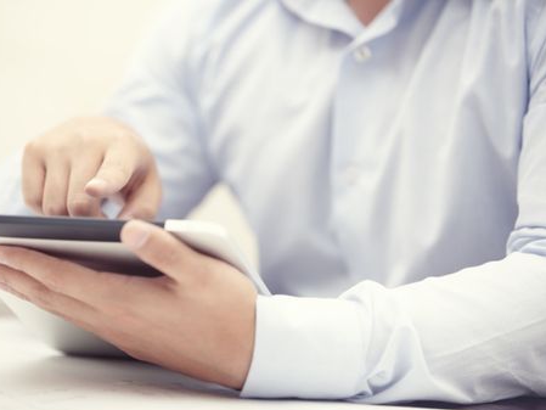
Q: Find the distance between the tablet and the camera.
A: Approximately 67.5cm.
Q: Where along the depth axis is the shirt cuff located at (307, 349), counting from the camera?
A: Approximately 70.2cm.
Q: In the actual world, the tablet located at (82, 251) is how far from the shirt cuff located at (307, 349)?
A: Approximately 15.2cm.
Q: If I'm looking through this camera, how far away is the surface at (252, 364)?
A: Approximately 69.2cm.
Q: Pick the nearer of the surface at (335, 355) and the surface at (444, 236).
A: The surface at (335, 355).
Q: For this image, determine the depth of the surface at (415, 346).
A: Approximately 72.1cm.
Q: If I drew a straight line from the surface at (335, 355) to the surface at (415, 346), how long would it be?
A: Approximately 5.7cm.
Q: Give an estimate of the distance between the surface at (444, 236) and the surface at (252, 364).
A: Approximately 35.0cm.
